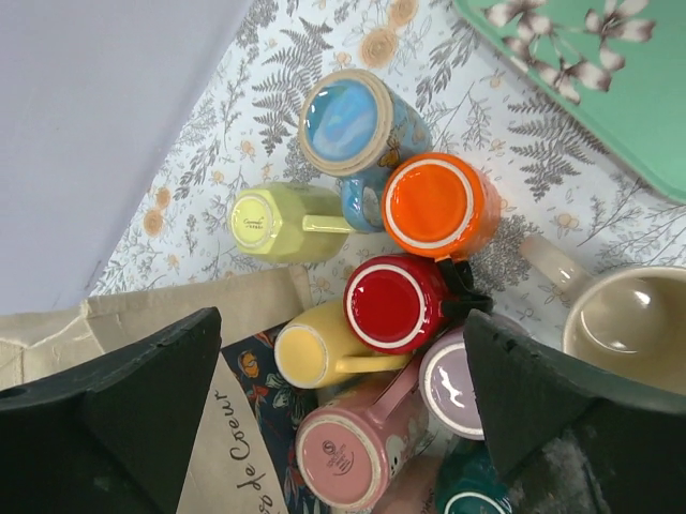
Input: Does a tool sliding straight from the teal mug seen at (470, 487) to the pink mug seen at (358, 439) move toward the image's right edge?
Output: No.
Input: To narrow the gap between the teal mug seen at (470, 487) and the pink mug seen at (358, 439) by nudging only the pink mug seen at (358, 439), which side of the pink mug seen at (358, 439) do you touch, left or right, in the camera's view?
Output: Left.
Input: Cropping steadily from the left border, which object starts losing pixels first: the cream mug seen at (317, 350) or the orange mug seen at (440, 202)?
Output: The cream mug.
Input: Is the gripper's horizontal pixel coordinate smaller or larger than the orange mug seen at (440, 202)'s, when x is measured from the left edge of the camera image?
Output: Smaller.
